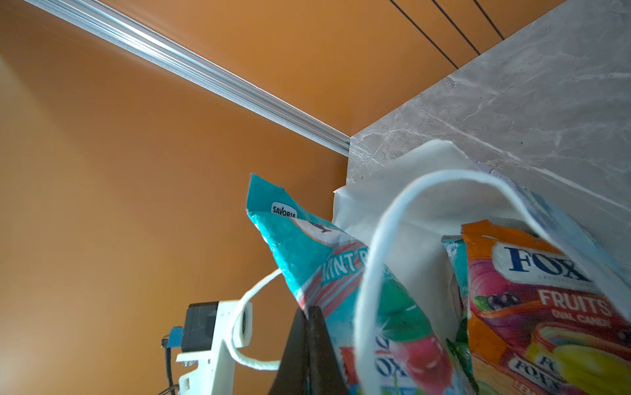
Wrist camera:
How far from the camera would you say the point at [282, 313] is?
around 531 mm
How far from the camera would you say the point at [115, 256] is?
around 398 mm
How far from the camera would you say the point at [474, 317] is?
around 164 mm
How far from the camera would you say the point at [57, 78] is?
around 403 mm
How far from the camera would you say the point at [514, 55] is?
around 358 mm
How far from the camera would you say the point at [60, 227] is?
around 370 mm
